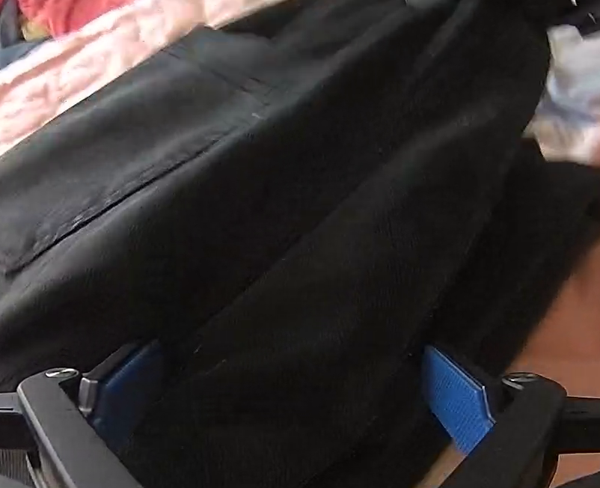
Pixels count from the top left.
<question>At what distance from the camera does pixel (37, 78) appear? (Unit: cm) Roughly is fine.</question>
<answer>approx. 51 centimeters</answer>
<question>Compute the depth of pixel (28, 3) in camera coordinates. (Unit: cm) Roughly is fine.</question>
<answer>approx. 124 centimeters</answer>
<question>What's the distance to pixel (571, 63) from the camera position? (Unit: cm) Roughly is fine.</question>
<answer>approx. 34 centimeters</answer>
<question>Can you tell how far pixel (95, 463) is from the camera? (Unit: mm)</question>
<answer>approx. 73 millimeters</answer>
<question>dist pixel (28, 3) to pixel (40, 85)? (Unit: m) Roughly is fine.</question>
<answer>approx. 0.98 meters</answer>
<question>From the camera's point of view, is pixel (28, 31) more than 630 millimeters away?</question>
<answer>yes</answer>
